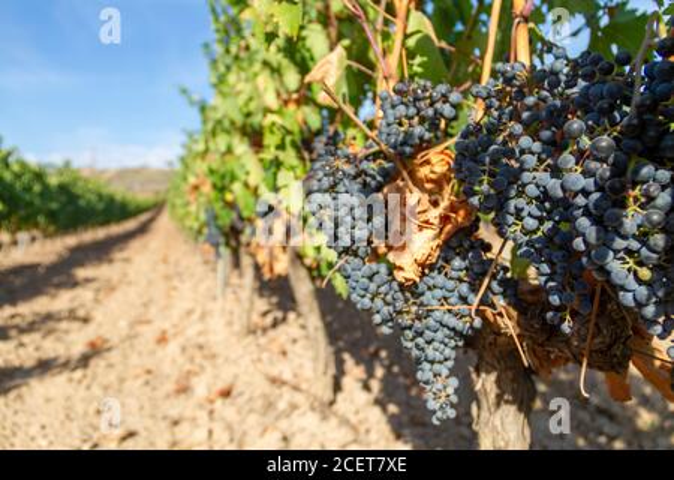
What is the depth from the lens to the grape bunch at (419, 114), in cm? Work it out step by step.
Edges: (379, 105), (461, 105)
Real size parallel to the image plane: about 7.2 cm
Size in pixels = 461 - 379 = 82 px
Focal length: about 580 px
Distance = focal length * real size / size in pixels = 580 * 7.2 / 82 = 50.9 cm
